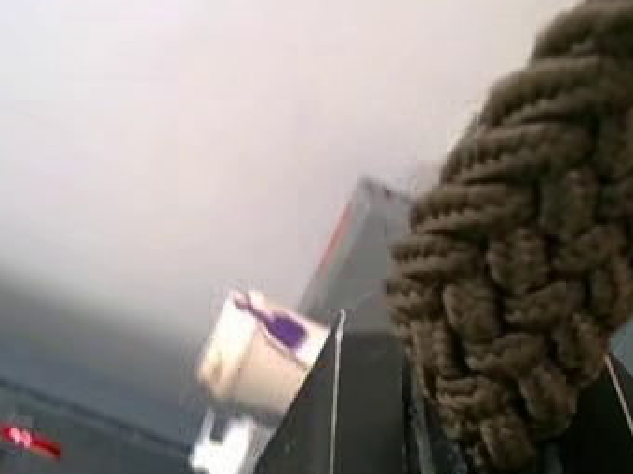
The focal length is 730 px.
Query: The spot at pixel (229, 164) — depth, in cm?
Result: 81.7 centimetres
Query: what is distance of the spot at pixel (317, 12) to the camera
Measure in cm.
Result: 68.9 centimetres
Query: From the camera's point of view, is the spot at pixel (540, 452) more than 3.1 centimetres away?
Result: yes
